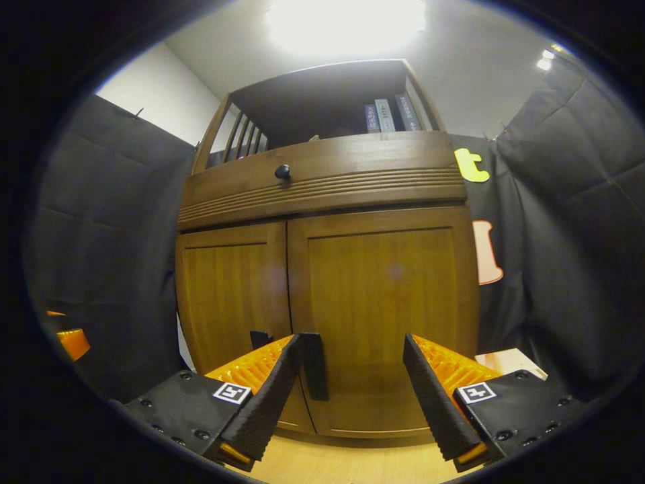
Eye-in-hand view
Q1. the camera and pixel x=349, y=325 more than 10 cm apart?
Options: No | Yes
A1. Yes

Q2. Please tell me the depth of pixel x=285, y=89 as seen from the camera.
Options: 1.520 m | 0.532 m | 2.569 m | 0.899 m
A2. 0.532 m

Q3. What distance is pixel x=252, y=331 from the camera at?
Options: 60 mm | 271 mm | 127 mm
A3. 271 mm

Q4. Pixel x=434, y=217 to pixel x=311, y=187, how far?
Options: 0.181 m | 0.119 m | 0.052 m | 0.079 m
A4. 0.181 m

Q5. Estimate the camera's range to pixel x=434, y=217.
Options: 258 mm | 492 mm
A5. 258 mm

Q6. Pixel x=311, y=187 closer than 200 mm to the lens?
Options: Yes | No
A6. No

